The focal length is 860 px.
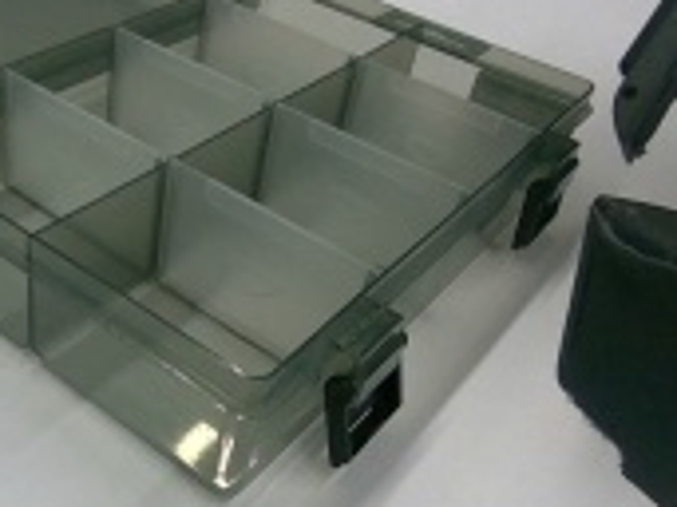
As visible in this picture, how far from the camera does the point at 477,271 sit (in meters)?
0.282

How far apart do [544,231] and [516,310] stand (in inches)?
1.89

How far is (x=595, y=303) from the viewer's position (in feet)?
0.319

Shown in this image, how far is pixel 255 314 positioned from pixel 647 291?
14.4cm

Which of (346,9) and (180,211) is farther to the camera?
(346,9)

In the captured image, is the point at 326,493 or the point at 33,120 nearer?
the point at 326,493

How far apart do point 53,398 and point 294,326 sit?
63 mm

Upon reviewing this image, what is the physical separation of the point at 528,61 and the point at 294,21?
3.51 inches

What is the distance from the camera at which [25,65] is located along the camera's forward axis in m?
0.243

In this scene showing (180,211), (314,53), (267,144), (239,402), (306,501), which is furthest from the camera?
(314,53)

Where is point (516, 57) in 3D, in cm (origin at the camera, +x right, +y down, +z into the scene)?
(5.9, -6.8, 31.8)

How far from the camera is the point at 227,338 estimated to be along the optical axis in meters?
0.228

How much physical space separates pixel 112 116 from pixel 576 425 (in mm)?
171

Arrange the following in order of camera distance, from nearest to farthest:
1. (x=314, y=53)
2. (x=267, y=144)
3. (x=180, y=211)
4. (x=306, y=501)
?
(x=306, y=501) < (x=180, y=211) < (x=267, y=144) < (x=314, y=53)

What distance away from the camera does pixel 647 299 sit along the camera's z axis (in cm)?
9.1

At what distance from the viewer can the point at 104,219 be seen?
0.672ft

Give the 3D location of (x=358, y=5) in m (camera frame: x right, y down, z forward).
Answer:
(0.006, -0.094, 0.336)

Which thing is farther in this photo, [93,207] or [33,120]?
[33,120]

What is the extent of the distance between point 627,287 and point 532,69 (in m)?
0.233

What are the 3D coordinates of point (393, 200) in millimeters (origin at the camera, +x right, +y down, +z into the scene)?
(14, -15, 246)

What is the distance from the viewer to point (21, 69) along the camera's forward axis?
241mm

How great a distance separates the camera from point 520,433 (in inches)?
9.03

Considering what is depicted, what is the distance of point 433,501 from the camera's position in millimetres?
205
